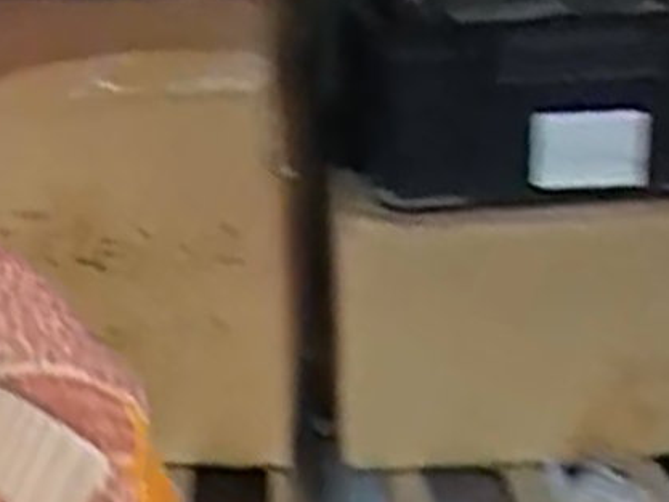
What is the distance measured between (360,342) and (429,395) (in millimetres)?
62

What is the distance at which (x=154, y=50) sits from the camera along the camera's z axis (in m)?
0.90

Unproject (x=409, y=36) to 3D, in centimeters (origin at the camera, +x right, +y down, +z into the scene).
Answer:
(5.2, -15.0, 88.0)

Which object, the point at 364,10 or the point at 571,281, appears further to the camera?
the point at 364,10

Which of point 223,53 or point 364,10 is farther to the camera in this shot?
point 364,10

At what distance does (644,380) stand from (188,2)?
0.43 m

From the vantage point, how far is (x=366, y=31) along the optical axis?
934mm

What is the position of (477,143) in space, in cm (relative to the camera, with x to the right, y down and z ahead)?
(9.9, -7.5, 88.3)

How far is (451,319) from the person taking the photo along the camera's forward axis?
34.50 inches

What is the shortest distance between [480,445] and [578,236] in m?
0.17

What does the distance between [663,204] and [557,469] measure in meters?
0.20

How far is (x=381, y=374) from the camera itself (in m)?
0.91

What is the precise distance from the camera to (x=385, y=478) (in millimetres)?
905

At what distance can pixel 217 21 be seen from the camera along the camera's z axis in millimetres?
843

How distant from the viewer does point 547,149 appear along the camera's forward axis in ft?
2.88

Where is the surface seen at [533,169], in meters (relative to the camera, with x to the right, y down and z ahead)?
(0.141, -0.058, 0.906)

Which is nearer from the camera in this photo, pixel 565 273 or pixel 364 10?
pixel 565 273

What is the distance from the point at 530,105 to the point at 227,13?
0.22m

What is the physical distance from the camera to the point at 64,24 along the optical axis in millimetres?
993

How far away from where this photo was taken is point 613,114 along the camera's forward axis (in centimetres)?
86.5
